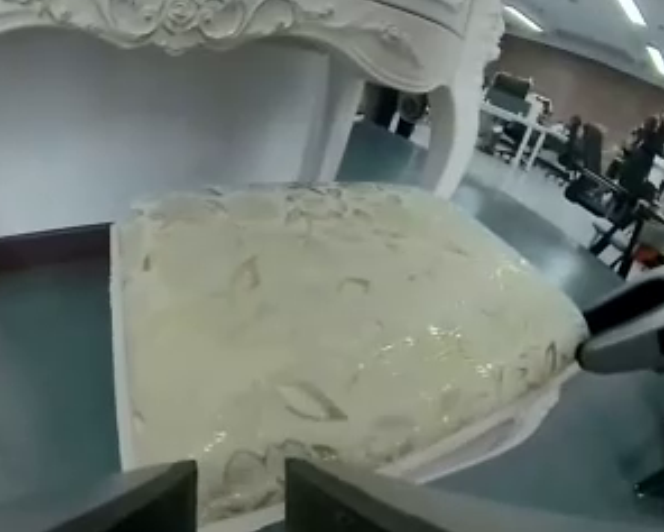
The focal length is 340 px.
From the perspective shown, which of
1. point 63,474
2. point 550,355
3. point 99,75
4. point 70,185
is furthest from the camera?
point 70,185

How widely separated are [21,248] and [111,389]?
0.46 m

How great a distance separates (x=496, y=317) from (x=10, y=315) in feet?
2.81

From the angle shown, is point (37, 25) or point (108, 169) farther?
point (108, 169)

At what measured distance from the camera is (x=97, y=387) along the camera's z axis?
0.49 meters

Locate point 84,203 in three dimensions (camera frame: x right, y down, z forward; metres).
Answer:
(-0.575, -0.165, 0.662)

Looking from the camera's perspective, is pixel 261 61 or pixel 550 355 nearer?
pixel 550 355

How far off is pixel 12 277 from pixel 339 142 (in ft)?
2.95

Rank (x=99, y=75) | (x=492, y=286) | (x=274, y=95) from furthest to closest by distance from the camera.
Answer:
(x=274, y=95)
(x=99, y=75)
(x=492, y=286)

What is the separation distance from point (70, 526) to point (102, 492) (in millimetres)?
17

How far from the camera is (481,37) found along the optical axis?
0.47m

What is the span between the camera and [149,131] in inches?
26.18

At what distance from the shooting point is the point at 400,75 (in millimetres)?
424

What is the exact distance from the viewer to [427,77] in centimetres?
44.4

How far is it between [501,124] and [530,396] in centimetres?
574.0

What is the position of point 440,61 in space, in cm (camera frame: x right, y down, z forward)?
(15.7, -27.7, 44.3)

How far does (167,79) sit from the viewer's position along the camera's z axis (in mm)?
623

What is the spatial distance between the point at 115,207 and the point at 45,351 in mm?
388

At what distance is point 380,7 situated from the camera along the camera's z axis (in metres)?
0.36

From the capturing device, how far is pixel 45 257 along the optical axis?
657 millimetres

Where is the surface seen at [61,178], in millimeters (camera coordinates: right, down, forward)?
(-589, -215, 598)

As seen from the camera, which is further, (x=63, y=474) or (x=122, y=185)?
(x=122, y=185)

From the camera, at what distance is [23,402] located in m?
0.41
